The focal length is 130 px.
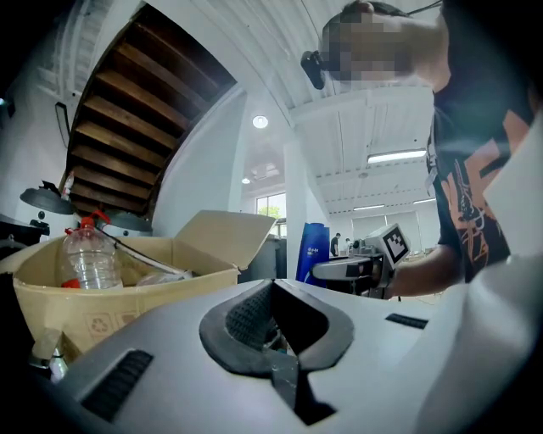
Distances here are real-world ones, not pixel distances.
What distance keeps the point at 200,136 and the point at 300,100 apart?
1329 mm

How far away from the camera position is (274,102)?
110.7cm

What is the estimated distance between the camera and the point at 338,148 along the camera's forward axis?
6.795ft

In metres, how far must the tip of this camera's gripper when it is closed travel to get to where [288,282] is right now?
0.012

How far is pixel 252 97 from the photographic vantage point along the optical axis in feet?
3.437

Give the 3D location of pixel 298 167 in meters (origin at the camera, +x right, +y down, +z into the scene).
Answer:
(0.341, -0.632, 1.567)

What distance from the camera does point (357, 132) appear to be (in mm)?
1643

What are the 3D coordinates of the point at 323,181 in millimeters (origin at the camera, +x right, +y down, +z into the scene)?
(1302, -870, 3022)

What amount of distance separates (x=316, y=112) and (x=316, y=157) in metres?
1.164

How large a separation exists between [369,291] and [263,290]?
201 mm

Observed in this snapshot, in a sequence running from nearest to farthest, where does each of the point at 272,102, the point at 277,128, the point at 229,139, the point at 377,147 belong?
the point at 229,139
the point at 272,102
the point at 277,128
the point at 377,147

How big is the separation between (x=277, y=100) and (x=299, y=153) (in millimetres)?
716

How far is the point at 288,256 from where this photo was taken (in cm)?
138.7

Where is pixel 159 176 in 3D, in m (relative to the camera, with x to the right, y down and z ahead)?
(-1.424, -0.508, 1.290)

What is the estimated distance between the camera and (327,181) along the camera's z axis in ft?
9.748

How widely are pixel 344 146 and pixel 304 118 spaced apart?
108.7 centimetres

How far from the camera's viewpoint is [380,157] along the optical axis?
166.0 centimetres

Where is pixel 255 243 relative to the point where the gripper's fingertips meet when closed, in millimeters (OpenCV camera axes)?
(-65, 46, 344)

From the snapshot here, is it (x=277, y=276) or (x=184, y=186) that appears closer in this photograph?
(x=184, y=186)

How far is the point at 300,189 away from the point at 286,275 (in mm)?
1029

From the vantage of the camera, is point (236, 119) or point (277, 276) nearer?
point (236, 119)

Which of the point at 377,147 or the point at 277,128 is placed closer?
the point at 277,128

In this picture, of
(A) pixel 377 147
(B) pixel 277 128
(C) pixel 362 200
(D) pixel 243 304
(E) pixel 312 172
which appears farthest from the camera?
(C) pixel 362 200

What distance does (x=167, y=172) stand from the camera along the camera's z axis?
66.08 inches

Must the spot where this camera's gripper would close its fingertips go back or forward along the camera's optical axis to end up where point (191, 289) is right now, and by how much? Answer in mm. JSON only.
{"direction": "forward", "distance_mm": 126}

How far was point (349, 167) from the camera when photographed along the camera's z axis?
2561mm

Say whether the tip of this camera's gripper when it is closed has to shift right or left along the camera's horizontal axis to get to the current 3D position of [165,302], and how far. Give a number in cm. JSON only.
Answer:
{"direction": "left", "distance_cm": 22.0}
